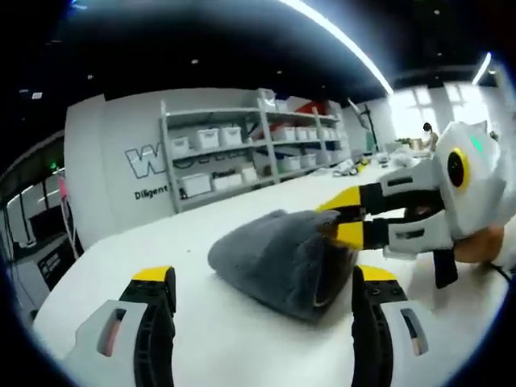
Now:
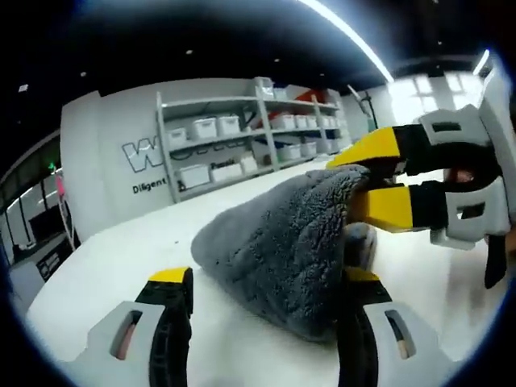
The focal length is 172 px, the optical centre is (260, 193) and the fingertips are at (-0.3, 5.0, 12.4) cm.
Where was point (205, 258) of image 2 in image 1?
[223, 266]
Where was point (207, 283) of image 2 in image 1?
[222, 286]
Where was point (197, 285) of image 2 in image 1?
[214, 287]
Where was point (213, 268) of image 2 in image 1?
[228, 274]
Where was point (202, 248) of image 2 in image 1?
[220, 259]
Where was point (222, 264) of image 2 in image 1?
[236, 271]
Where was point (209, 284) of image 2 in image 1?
[223, 287]
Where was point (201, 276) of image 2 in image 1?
[216, 281]
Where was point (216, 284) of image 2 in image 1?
[230, 286]
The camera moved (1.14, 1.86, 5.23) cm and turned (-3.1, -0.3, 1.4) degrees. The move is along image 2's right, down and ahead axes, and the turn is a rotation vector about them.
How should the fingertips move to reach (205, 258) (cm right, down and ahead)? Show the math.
Same point in image 1: (223, 266)
Lens distortion: too large to triangulate
Estimated depth ≈ 16.1 cm
Right of the camera ≈ -5.7 cm
Down from the camera ≈ 6.7 cm
From the fingertips = (right, down, depth) − fingertips = (-5.7, 6.7, 16.1) − (-0.3, 5.0, 12.4) = (-5.4, 1.7, 3.7) cm
Would closing now pinch that exact spot? no
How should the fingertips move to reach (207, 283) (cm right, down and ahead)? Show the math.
Same point in image 1: (222, 286)
Lens distortion: too large to triangulate
Estimated depth ≈ 18.2 cm
Right of the camera ≈ -6.5 cm
Down from the camera ≈ 11.0 cm
From the fingertips = (right, down, depth) − fingertips = (-6.5, 11.0, 18.2) − (-0.3, 5.0, 12.4) = (-6.2, 6.0, 5.8) cm
Would closing now pinch that exact spot? no
